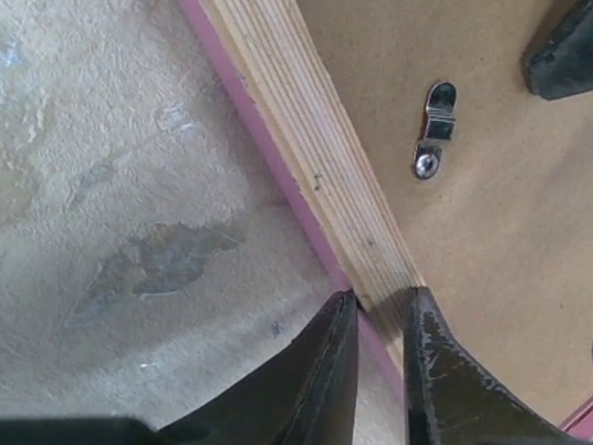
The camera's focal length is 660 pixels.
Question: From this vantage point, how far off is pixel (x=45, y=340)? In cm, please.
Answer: Approximately 14.2 cm

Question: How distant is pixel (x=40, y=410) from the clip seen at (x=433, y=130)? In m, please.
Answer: Approximately 0.102 m

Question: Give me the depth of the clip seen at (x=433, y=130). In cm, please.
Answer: Approximately 14.8 cm

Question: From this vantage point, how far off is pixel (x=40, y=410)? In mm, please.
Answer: Approximately 147 mm

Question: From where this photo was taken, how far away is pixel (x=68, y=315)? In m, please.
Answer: Approximately 0.142 m

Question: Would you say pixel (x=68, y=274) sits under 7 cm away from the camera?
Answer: No

